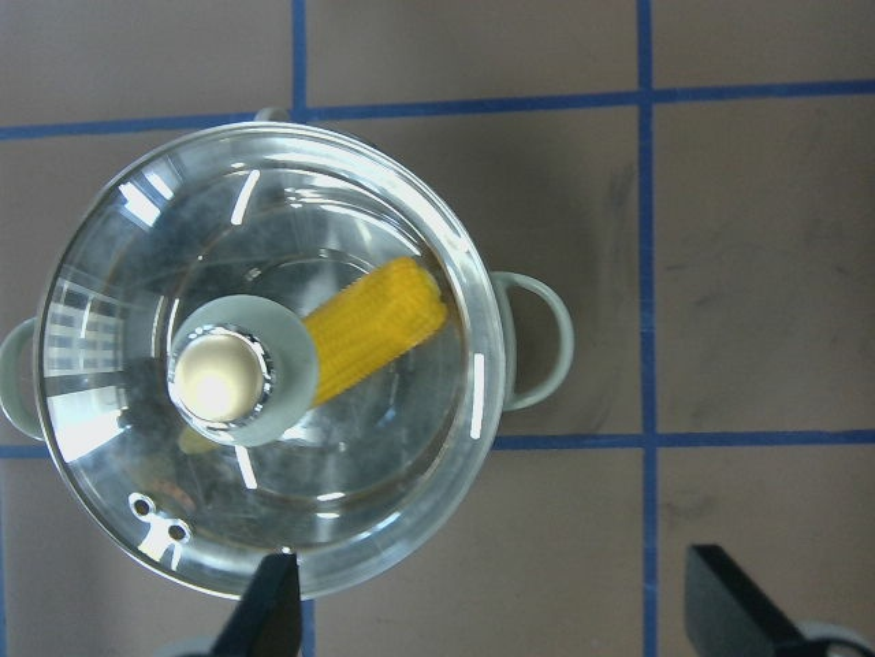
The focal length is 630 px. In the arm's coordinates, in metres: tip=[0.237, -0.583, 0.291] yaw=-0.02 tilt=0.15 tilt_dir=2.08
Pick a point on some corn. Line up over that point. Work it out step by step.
Corn: pixel (390, 311)
Where the gripper would land: (490, 459)
Error right in the picture ~ -0.055 m
Error up in the picture ~ 0.076 m
Picture right, in the arm's axes = (cos(yaw), sin(yaw)) = (cos(-0.02), sin(-0.02)) = (1.000, -0.020)
Picture up, in the arm's axes = (-sin(yaw), cos(yaw)) = (0.020, 1.000)
Move = error right * picture right + error up * picture up = -0.055 * (1.000, -0.020) + 0.076 * (0.020, 1.000) = (-0.053, 0.077) m
Goal = tip + move = (0.237, -0.583) + (-0.053, 0.077) = (0.184, -0.506) m
Length of the move = sqrt((-0.053)**2 + 0.077**2) = 0.093 m
Already lined up (within 0.02 m)? 0.093 >= 0.02, so no
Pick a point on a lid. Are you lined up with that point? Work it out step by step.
Lid: pixel (275, 212)
Where the gripper would land: (490, 459)
Error right in the picture ~ -0.129 m
Error up in the picture ~ 0.139 m
Picture right, in the arm's axes = (cos(yaw), sin(yaw)) = (cos(-0.02), sin(-0.02)) = (1.000, -0.020)
Picture up, in the arm's axes = (-sin(yaw), cos(yaw)) = (0.020, 1.000)
Move = error right * picture right + error up * picture up = -0.129 * (1.000, -0.020) + 0.139 * (0.020, 1.000) = (-0.126, 0.142) m
Goal = tip + move = (0.237, -0.583) + (-0.126, 0.142) = (0.111, -0.441) m
Length of the move = sqrt((-0.126)**2 + 0.142**2) = 0.190 m
Lined up (within 0.02 m)? 0.190 >= 0.02, so no
